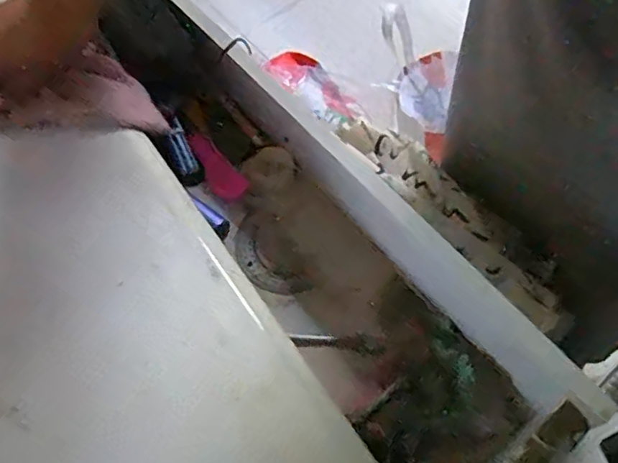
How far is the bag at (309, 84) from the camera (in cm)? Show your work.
Opposite edges: (279, 52), (351, 121)
Real size: about 20.2 cm
Size in pixels = sqrt((351 - 279)^2 + (121 - 52)^2) = 100 px
Focal length: about 560 px
Distance = focal length * real size / size in pixels = 560 * 20.2 / 100 = 113.1 cm
